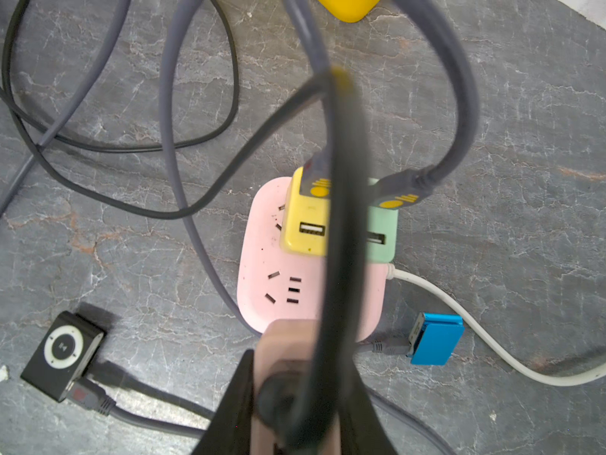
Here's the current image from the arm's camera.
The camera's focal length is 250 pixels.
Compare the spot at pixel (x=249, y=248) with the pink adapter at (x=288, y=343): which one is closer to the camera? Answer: pink adapter at (x=288, y=343)
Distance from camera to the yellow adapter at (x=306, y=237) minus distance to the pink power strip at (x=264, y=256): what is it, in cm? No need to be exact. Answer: -4
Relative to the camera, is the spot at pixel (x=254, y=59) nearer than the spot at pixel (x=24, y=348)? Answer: No.
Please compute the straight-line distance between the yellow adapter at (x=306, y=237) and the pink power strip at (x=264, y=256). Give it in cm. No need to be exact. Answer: 5
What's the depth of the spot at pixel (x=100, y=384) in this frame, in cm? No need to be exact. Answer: 16
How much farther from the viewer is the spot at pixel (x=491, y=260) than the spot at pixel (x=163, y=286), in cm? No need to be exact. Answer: 5
